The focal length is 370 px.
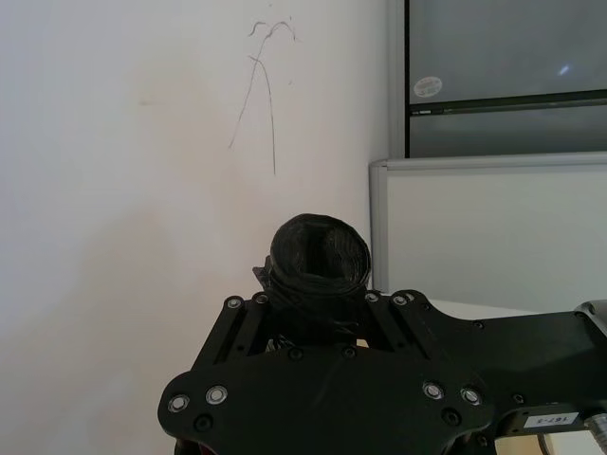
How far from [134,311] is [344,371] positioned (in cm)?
14.6

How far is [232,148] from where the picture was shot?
0.947ft

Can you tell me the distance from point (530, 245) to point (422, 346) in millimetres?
813

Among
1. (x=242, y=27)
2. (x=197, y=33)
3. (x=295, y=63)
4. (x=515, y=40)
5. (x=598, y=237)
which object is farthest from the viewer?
(x=515, y=40)

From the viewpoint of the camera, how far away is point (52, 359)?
0.165 m

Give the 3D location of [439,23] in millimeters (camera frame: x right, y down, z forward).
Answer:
(393, -591, 1061)

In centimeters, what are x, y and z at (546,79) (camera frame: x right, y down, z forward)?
(68.1, -41.8, 103.0)

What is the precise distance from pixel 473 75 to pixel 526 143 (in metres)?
0.256

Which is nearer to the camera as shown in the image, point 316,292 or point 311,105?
point 316,292

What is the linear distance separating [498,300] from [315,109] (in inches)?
26.02

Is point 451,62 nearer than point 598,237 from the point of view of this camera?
No

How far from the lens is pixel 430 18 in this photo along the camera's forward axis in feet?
3.494

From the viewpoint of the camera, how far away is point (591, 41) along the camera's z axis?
0.980 meters

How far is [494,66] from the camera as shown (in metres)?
1.054

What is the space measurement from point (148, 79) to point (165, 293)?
12.6cm

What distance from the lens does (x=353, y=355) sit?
115mm

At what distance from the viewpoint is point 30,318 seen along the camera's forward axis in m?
0.154

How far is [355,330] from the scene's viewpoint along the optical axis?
14.3cm

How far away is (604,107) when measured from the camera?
1020 mm

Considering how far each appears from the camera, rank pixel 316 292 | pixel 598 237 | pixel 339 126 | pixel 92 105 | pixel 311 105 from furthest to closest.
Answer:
1. pixel 598 237
2. pixel 339 126
3. pixel 311 105
4. pixel 92 105
5. pixel 316 292

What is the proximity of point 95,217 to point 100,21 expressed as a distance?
0.090m

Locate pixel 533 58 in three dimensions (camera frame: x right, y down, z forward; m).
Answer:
(0.641, -0.474, 1.025)

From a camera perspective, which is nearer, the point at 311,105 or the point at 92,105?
the point at 92,105
